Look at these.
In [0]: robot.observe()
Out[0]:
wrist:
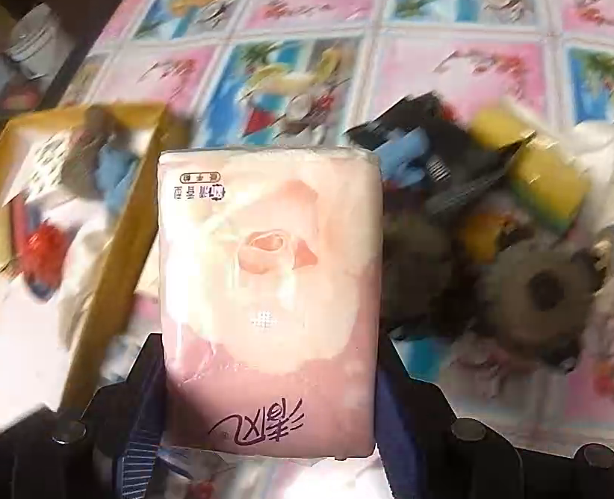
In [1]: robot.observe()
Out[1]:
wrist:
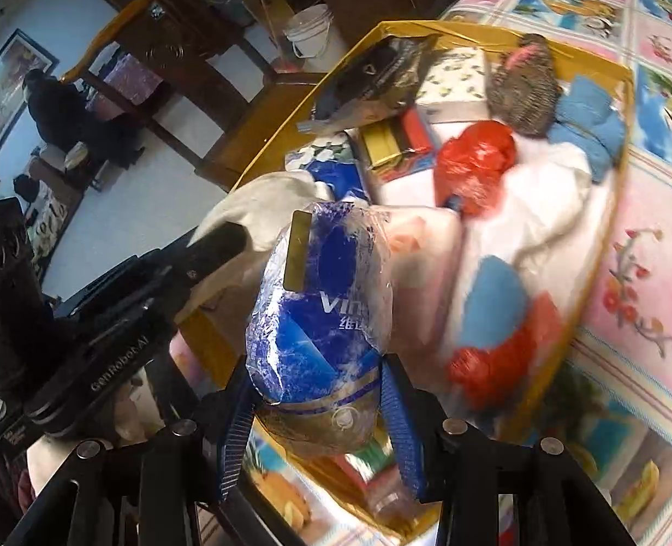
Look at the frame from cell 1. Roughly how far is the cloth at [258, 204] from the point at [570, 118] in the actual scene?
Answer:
roughly 182 millimetres
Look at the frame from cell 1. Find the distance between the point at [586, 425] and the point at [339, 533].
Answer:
Estimated: 140 millimetres.
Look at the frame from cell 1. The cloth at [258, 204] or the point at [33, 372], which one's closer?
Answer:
It's the point at [33, 372].
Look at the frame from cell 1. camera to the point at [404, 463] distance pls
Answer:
Close to 77 millimetres.
